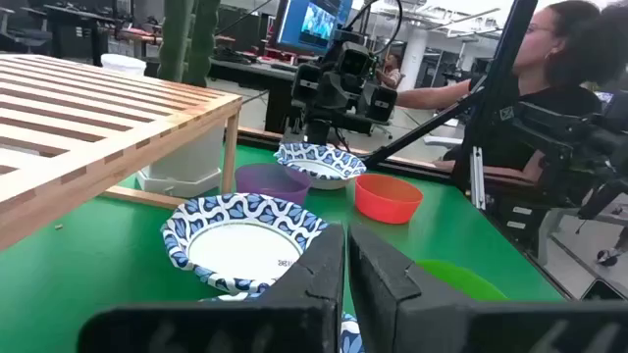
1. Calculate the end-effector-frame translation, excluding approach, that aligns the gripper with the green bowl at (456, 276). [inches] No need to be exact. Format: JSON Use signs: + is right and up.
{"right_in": 5, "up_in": -6}
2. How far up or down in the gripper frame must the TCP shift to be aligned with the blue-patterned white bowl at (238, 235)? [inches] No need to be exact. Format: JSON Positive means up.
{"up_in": -6}
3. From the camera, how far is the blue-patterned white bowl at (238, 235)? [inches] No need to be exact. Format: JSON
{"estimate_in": 16}
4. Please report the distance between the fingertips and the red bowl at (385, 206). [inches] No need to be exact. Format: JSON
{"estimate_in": 17}
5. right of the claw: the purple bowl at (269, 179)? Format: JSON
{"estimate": false}
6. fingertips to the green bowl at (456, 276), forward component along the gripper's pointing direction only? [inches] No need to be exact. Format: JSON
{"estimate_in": 7}
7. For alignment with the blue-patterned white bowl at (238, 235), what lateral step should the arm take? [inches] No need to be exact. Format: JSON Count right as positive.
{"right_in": -4}
